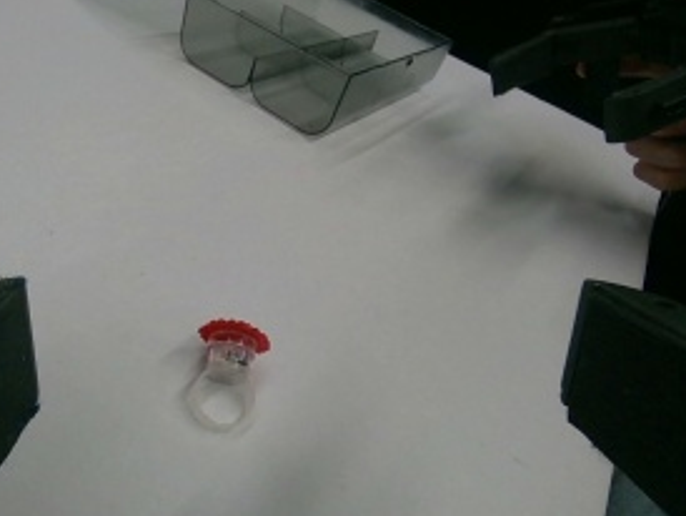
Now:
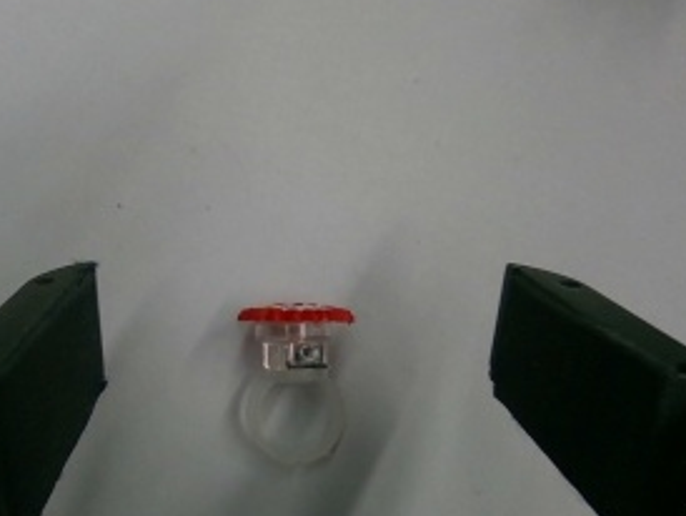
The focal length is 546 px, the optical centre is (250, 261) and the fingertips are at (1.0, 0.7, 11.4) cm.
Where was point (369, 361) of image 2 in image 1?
[282, 392]
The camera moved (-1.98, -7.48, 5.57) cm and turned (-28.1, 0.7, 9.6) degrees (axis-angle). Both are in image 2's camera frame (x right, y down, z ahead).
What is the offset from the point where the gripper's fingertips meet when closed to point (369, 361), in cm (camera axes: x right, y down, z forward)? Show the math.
Match in image 1: (282, 392)
Lens distortion: small
With the camera's turn undone = (282, 392) rotated by (28.1, -0.7, -9.6) degrees = (274, 113)
Disparity in y = 113 - 361 = -248 px
Pixels from centre = 113 - 261 = -148 px
Depth = (focal length * move down - pixels from centre * move ahead) / disparity = (546 * (-7.48) - (-148) * 5.57) / (-248) = (-4084.08 - (-824.36)) / (-248) = -3259.72 / (-248) = 13.1 cm
Right of the camera = (x - centre x) * depth / focal length = (369 - 250) * 13.1 / 546 = 2.9 cm
Down from the camera = (y - centre y) * depth / focal length = (361 - 261) * 13.1 / 546 = 2.4 cm
From the fingertips = (right, down, depth) - fingertips = (2.9, 2.4, 13.1) - (1.0, 0.7, 11.4) = (1.9, 1.7, 1.7) cm
Would the fingertips close on that exact spot? no
